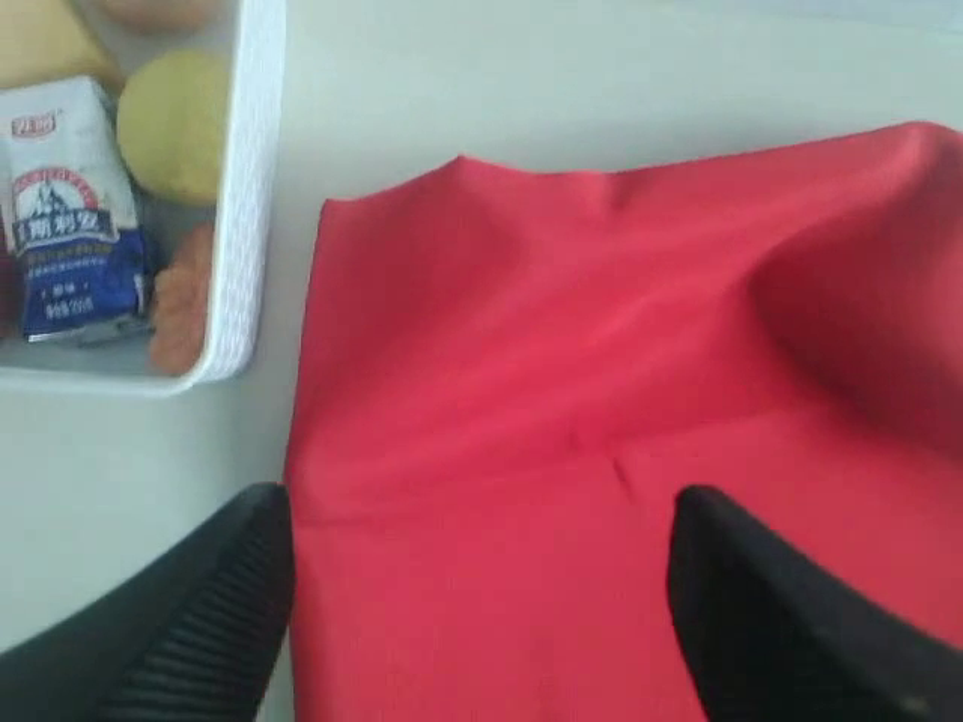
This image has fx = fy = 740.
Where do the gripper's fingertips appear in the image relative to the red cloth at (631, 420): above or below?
below
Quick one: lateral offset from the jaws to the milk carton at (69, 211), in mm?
left: 153 millimetres
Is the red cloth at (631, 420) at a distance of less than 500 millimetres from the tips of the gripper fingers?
yes
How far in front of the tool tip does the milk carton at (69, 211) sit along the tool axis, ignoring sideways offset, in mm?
181 millimetres
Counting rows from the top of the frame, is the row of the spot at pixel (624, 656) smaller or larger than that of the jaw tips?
larger
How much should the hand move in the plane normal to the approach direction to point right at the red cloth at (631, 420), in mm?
right: 67 millimetres, down: 75 millimetres
